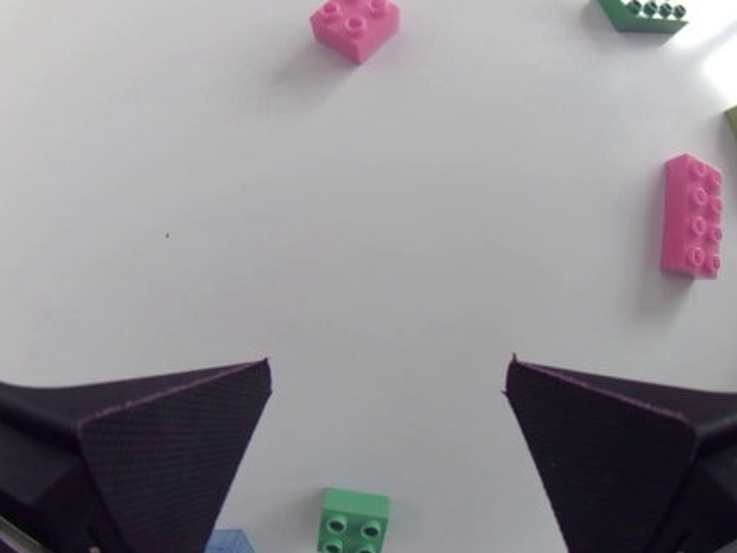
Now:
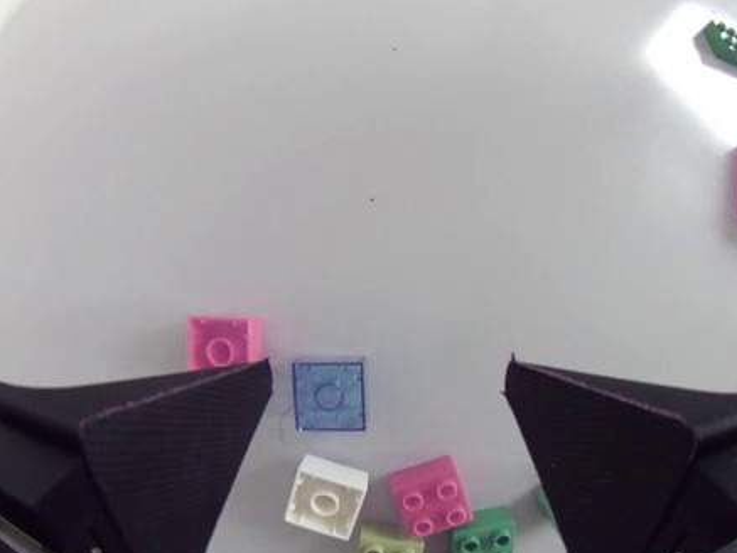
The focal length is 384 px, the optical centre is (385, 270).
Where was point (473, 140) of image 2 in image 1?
[262, 332]
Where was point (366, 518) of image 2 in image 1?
out of view
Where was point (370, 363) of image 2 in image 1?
[245, 532]
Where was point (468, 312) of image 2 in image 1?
[305, 493]
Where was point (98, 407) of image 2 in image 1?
on the gripper
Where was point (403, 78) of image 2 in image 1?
[182, 273]
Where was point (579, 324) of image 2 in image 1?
[424, 484]
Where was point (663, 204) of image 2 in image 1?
[529, 321]
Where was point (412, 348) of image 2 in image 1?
[271, 521]
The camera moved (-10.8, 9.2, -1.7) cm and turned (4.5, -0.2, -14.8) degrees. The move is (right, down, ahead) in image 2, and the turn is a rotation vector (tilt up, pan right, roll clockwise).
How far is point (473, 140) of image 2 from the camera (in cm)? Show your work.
In image 1: (262, 332)
Lens distortion: too large to triangulate
Depth by eye ≈ 18.4 cm
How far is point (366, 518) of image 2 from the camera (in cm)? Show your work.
In image 1: out of view, so can't triangulate
Depth by eye ≈ 16.7 cm
